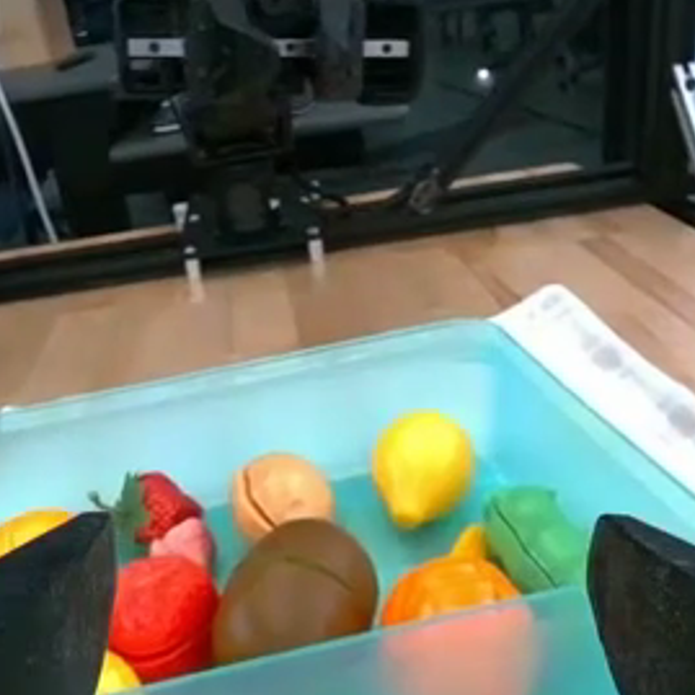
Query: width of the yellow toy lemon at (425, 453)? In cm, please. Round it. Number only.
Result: 4
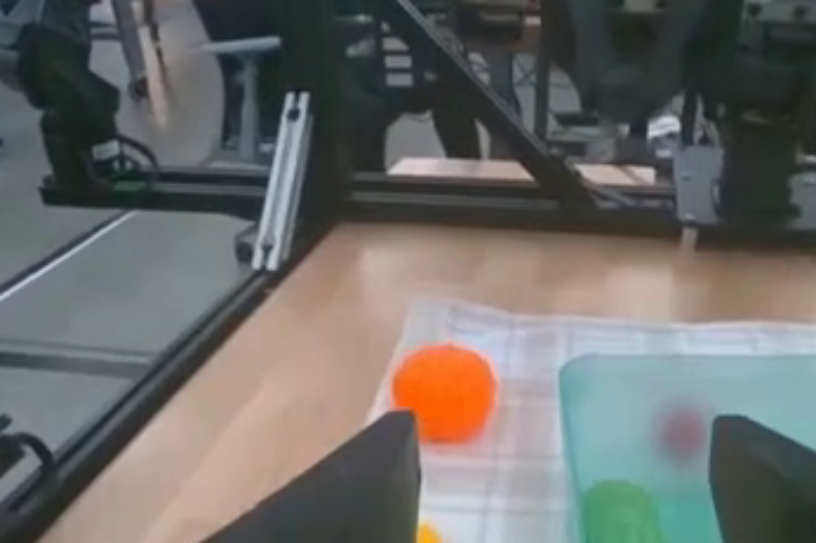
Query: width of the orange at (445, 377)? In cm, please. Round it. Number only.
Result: 5
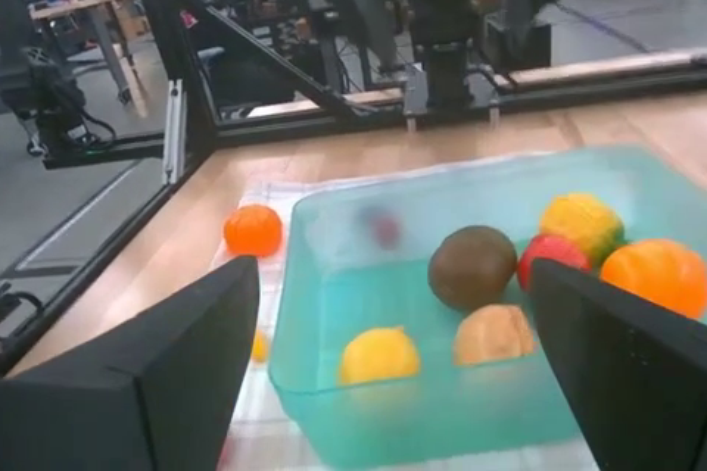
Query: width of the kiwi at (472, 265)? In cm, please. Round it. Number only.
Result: 5
